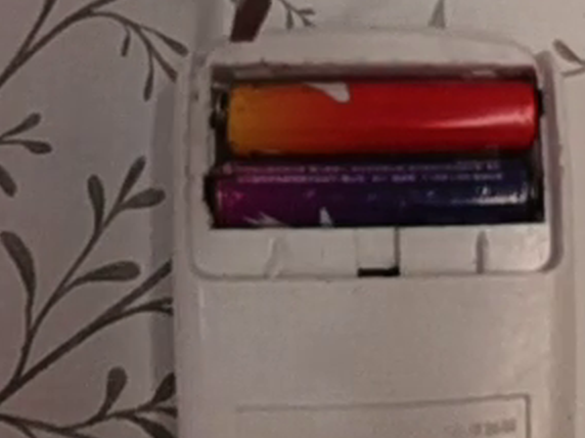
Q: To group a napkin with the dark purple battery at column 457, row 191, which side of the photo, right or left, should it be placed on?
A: right
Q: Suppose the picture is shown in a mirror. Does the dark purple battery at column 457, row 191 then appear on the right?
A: no
